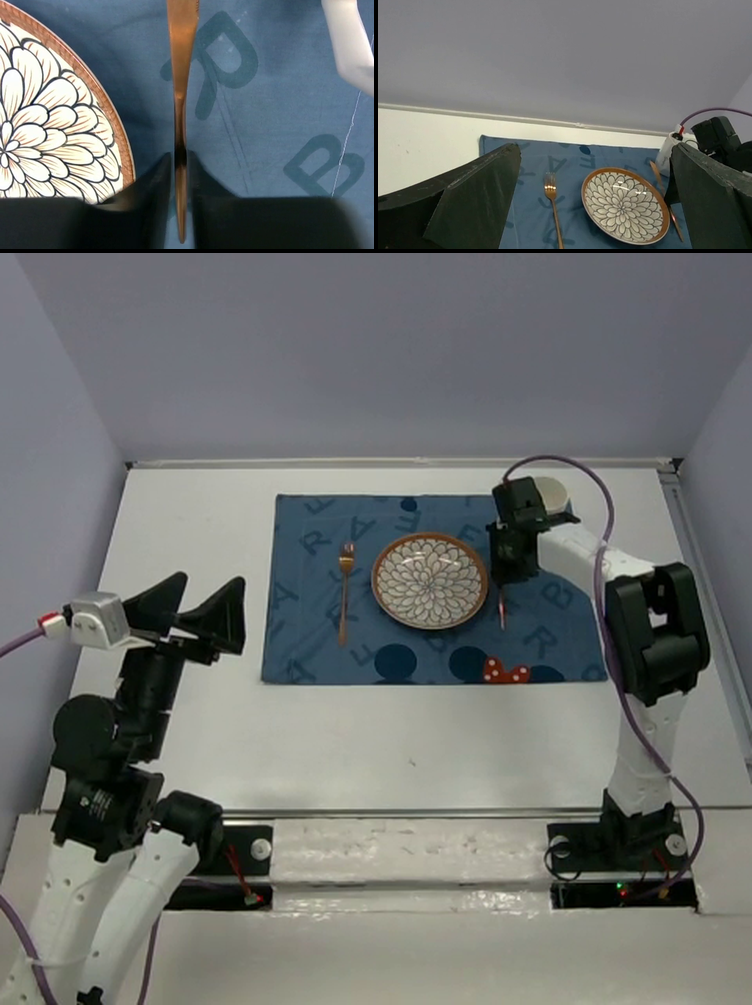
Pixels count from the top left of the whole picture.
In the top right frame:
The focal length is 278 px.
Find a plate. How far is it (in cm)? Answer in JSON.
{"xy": [624, 204], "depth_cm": 62.8}
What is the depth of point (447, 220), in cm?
8.4
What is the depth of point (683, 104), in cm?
96.4
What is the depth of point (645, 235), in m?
0.571
